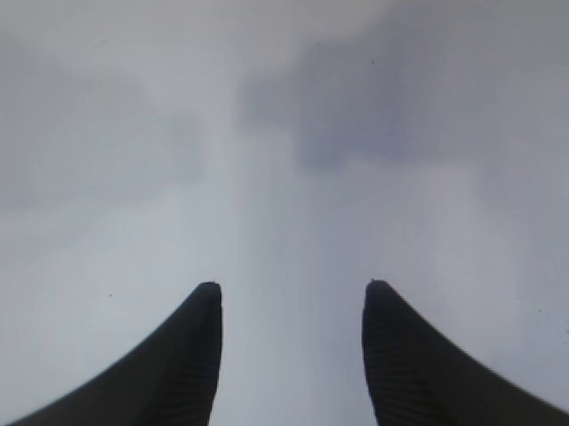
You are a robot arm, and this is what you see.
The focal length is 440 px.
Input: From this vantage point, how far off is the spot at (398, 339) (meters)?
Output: 0.089m
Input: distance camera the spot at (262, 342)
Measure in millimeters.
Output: 232mm
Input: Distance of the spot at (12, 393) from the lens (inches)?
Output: 8.8in
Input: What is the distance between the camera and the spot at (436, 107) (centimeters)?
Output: 22.4cm
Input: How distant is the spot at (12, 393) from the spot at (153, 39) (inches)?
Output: 7.5in
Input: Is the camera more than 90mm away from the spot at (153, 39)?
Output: yes
